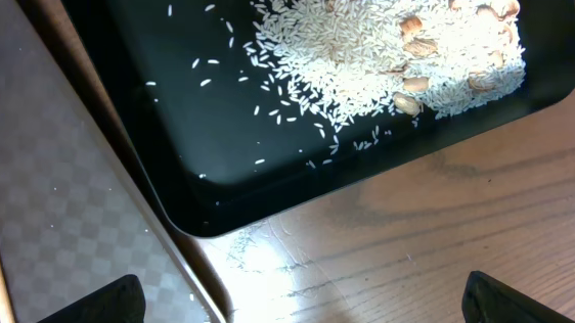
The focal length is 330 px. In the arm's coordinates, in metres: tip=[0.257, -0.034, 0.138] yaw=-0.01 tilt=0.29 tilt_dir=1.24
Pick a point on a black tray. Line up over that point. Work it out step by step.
Black tray: pixel (198, 135)
Going straight down, the gripper lands at: (280, 209)
Error right in the picture ~ -0.054 m
Error up in the picture ~ 0.044 m
Picture right, in the arm's axes = (cos(yaw), sin(yaw)) = (cos(-0.01), sin(-0.01)) = (1.000, -0.010)
Picture up, in the arm's axes = (-sin(yaw), cos(yaw)) = (0.010, 1.000)
Move = error right * picture right + error up * picture up = -0.054 * (1.000, -0.010) + 0.044 * (0.010, 1.000) = (-0.054, 0.045) m
New position = tip + move = (0.257, -0.034) + (-0.054, 0.045) = (0.203, 0.011) m
Length of the move = sqrt((-0.054)**2 + 0.045**2) = 0.070 m
Lined up to begin with (within 0.02 m)? 0.070 >= 0.02, so no
